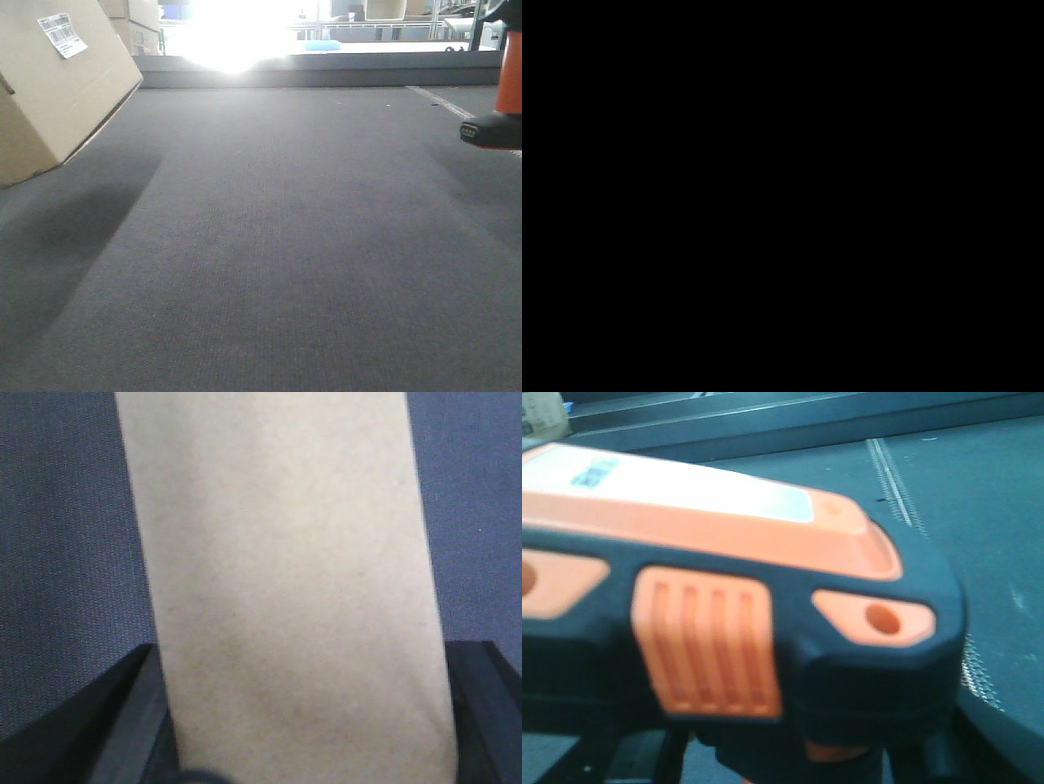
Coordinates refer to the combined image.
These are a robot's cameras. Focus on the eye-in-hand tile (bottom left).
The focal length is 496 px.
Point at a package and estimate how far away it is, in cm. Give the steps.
Location: (280, 536)
Edges: (149, 575), (425, 532)
Span in pixels = √((425 − 149)² + (575 − 532)²) = 279 px
Physical span ≈ 5.0 cm
Depth = focal length × physical span / span in pixels = 496 × 5.0 / 279 = 8.9 cm
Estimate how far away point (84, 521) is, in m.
0.280
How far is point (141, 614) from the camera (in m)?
0.281
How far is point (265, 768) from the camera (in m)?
0.084
